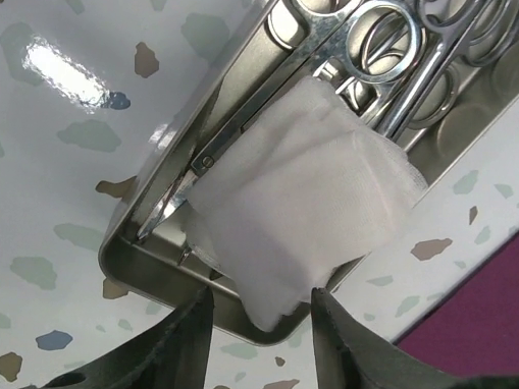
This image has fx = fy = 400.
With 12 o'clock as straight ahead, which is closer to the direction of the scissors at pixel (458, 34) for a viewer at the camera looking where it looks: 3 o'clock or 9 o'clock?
3 o'clock
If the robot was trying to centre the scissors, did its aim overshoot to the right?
no
